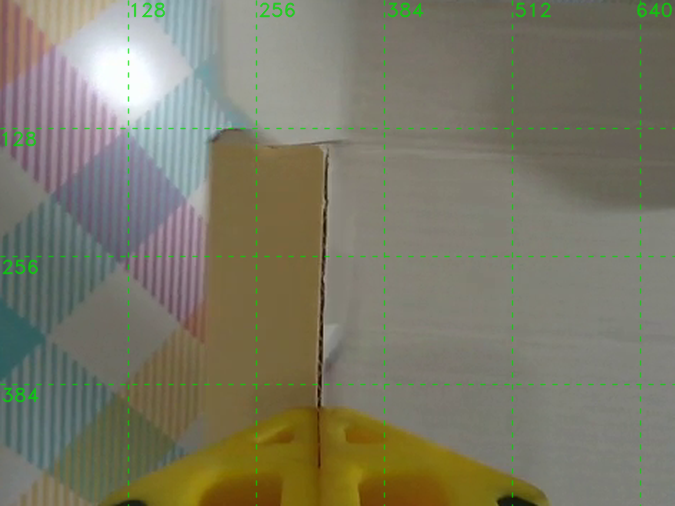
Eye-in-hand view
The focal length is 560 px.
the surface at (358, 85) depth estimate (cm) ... 14
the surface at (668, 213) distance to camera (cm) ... 14
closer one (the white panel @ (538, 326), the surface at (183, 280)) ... white panel @ (538, 326)
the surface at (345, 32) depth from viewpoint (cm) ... 13
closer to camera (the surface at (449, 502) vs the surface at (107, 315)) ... surface at (449, 502)
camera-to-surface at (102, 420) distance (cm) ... 52
